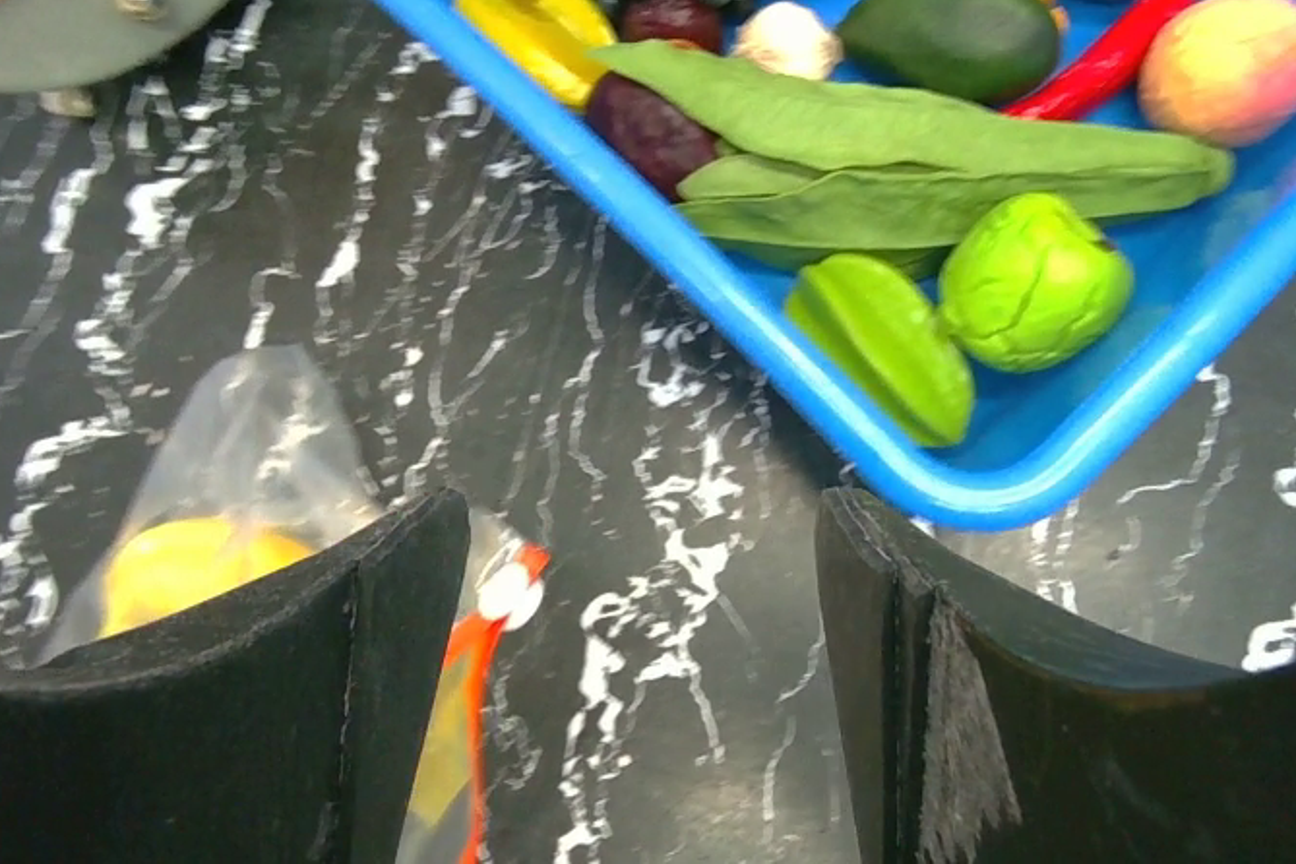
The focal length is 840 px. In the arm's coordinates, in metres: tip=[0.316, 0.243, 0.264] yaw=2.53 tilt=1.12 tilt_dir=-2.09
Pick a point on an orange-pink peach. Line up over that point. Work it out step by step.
Orange-pink peach: at (1234, 64)
Going straight down, the gripper lands at: (752, 566)
Error right in the picture: about 0.207 m
Error up in the picture: about 0.194 m
Picture right, in the arm's axes = (cos(yaw), sin(yaw)) = (cos(2.53), sin(2.53)) = (-0.819, 0.574)
Picture up, in the arm's axes = (-sin(yaw), cos(yaw)) = (-0.574, -0.819)
Move = error right * picture right + error up * picture up = 0.207 * (-0.819, 0.574) + 0.194 * (-0.574, -0.819) = (-0.281, -0.040) m
Target = tip + move = (0.316, 0.243) + (-0.281, -0.040) = (0.035, 0.203) m
Distance to move = sqrt((-0.281)^2 + (-0.040)^2) = 0.284 m
Lined up to begin with (within 0.02 m)? 0.284 >= 0.02, so no
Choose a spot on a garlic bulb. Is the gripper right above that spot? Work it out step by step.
Garlic bulb: at (783, 39)
Going straight down, the gripper lands at: (752, 566)
Error right in the picture: about 0.025 m
Error up in the picture: about 0.239 m
Picture right, in the arm's axes = (cos(yaw), sin(yaw)) = (cos(2.53), sin(2.53)) = (-0.819, 0.574)
Picture up, in the arm's axes = (-sin(yaw), cos(yaw)) = (-0.574, -0.819)
Move = error right * picture right + error up * picture up = 0.025 * (-0.819, 0.574) + 0.239 * (-0.574, -0.819) = (-0.158, -0.181) m
Target = tip + move = (0.316, 0.243) + (-0.158, -0.181) = (0.158, 0.062) m
Distance to move = sqrt((-0.158)^2 + (-0.181)^2) = 0.240 m
Lined up (within 0.02 m)? 0.240 >= 0.02, so no
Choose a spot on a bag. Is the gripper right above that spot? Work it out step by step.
Bag: at (252, 494)
Going straight down, the gripper lands at: (752, 566)
Error right in the picture: about -0.253 m
Error up in the picture: about 0.040 m
Picture right, in the arm's axes = (cos(yaw), sin(yaw)) = (cos(2.53), sin(2.53)) = (-0.819, 0.574)
Picture up, in the arm's axes = (-sin(yaw), cos(yaw)) = (-0.574, -0.819)
Move = error right * picture right + error up * picture up = -0.253 * (-0.819, 0.574) + 0.040 * (-0.574, -0.819) = (0.184, -0.178) m
Target = tip + move = (0.316, 0.243) + (0.184, -0.178) = (0.500, 0.065) m
Distance to move = sqrt(0.184^2 + (-0.178)^2) = 0.256 m
Lined up (within 0.02 m)? 0.256 >= 0.02, so no
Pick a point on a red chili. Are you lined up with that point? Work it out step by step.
Red chili: at (1103, 70)
Going straight down, the gripper lands at: (752, 566)
Error right in the picture: about 0.170 m
Error up in the picture: about 0.218 m
Picture right, in the arm's axes = (cos(yaw), sin(yaw)) = (cos(2.53), sin(2.53)) = (-0.819, 0.574)
Picture up, in the arm's axes = (-sin(yaw), cos(yaw)) = (-0.574, -0.819)
Move = error right * picture right + error up * picture up = 0.170 * (-0.819, 0.574) + 0.218 * (-0.574, -0.819) = (-0.264, -0.081) m
Target = tip + move = (0.316, 0.243) + (-0.264, -0.081) = (0.052, 0.162) m
Distance to move = sqrt((-0.264)^2 + (-0.081)^2) = 0.276 m
Lined up (within 0.02 m)? 0.276 >= 0.02, so no
